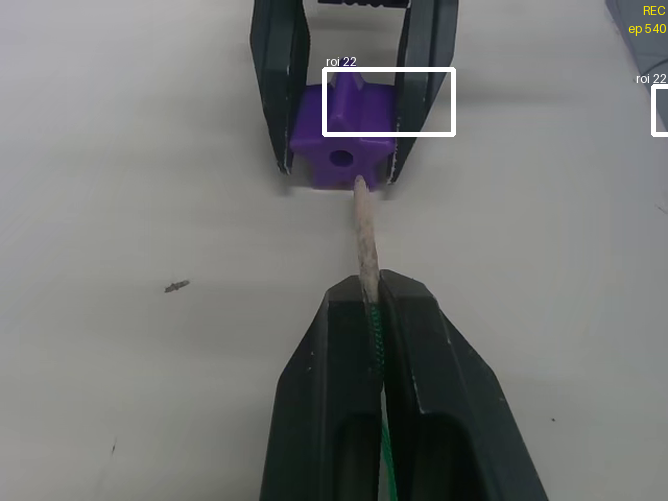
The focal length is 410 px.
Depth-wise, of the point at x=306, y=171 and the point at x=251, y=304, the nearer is the point at x=251, y=304.
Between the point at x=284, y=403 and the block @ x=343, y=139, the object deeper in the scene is the block @ x=343, y=139.
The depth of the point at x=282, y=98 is 12.8 cm.
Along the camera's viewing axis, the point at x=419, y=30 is 12.4 cm out.
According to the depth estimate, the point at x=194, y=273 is 13.3 cm from the camera.
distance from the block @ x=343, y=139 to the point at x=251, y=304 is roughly 5.9 cm
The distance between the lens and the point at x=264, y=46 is 12.8 cm.
